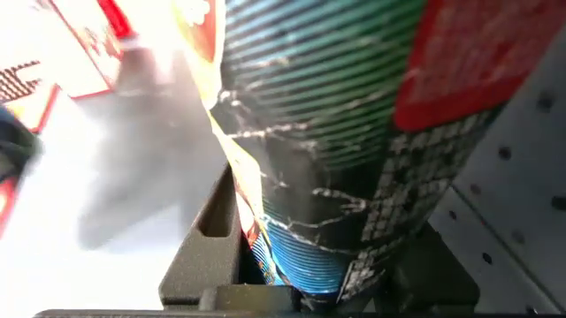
range to the spot at pixel x=67, y=171 - 269 mm.
the spot at pixel x=517, y=128 camera distance - 113 mm.
closer: the spot at pixel x=79, y=226 or the spot at pixel x=83, y=74 - The spot at pixel x=79, y=226.
the spot at pixel x=27, y=154 depth estimate - 179 mm.
the spot at pixel x=484, y=167 distance from viewpoint - 133 mm.
line length the spot at pixel x=484, y=167 to the spot at pixel x=27, y=154 - 256 mm.
